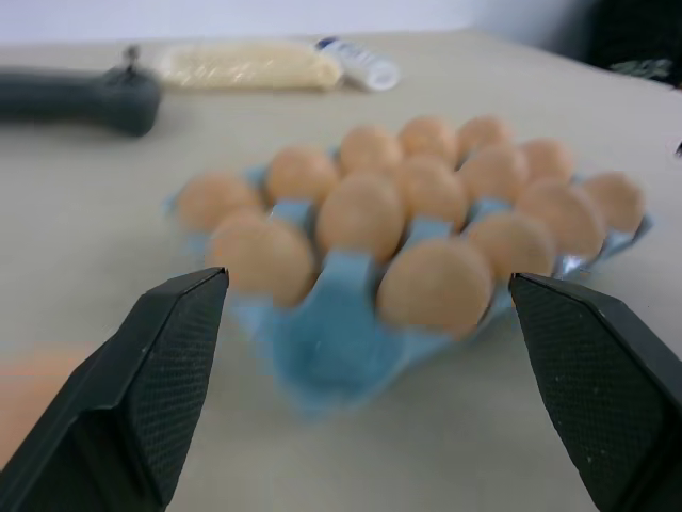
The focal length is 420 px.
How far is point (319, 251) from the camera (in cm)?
18.5
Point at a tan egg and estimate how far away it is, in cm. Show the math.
Location: (360, 218)
Edge pixels: (320, 209), (404, 222)
Apparent span = √((404 − 320)² + (222 − 209)²) = 85 px
Actual span ≈ 3.7 cm
Distance from the camera = focal length × actual span / apparent span = 420 × 3.7 / 85 = 18.3 cm
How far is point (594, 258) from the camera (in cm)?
20.1
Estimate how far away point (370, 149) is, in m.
0.228
